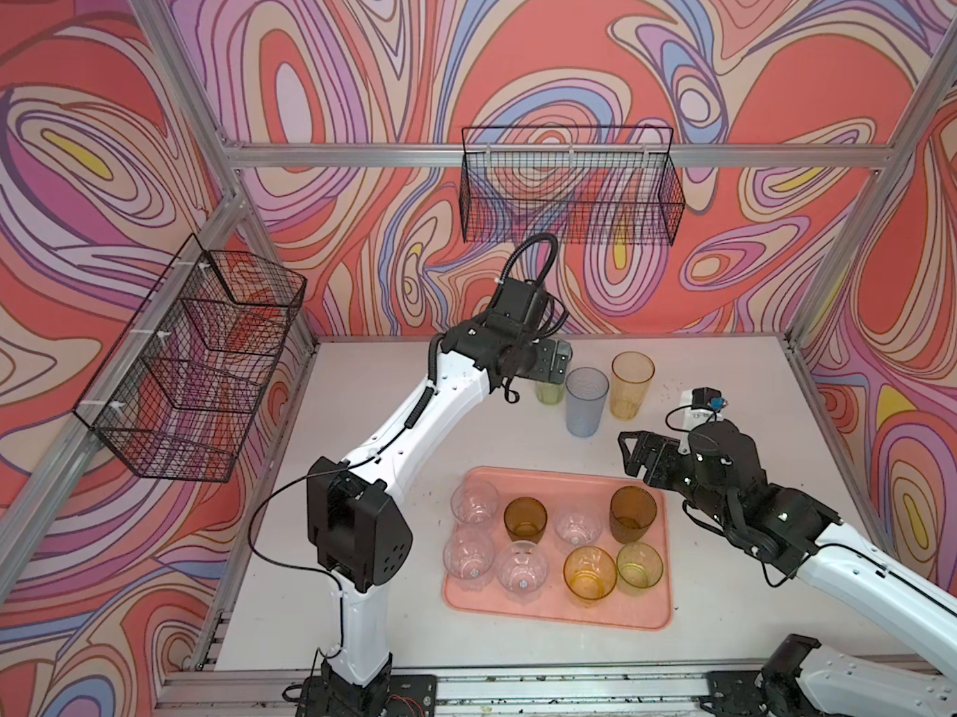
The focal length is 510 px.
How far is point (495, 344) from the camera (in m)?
0.590
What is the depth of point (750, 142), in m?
0.929
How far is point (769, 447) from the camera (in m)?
1.037
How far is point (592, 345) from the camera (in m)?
1.271
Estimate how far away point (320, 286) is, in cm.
115.0
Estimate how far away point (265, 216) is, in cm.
101.1
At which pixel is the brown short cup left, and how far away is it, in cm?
(525, 515), 87.2 cm
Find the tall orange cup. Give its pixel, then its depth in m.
(632, 372), 0.989 m
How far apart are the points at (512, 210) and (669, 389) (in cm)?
51.1
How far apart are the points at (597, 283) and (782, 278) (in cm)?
41.8
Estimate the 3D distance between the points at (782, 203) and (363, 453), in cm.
94.4
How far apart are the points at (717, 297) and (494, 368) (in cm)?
78.6
